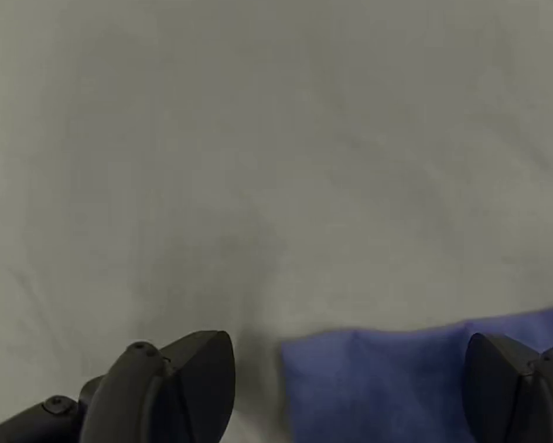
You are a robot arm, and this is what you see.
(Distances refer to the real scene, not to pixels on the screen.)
Prompt: Between the spot at (242, 32) and the spot at (339, 430), how far is it? Roughly is fine.
Response: It comes to 17 cm.

Prompt: How much further away from here is the spot at (242, 32) than the spot at (363, 260)? Roughly is fine.
Response: 3 cm more distance.

Prompt: distance camera the spot at (339, 430)
Roughly is fine.
Response: Its depth is about 10 cm.

Prompt: How far is the spot at (433, 169) from where the picture was taken? Roughly is fine.
Response: 11 cm from the camera.

Prompt: please estimate depth for the spot at (217, 409)
Roughly is fine.
Response: Roughly 10 cm.

Prompt: What's the camera's distance to the spot at (484, 199)? Roughly is fine.
Response: I'd estimate 10 cm.

Prompt: Give me the range from the camera to the spot at (227, 409). Roughly is fine.
Response: 11 cm.

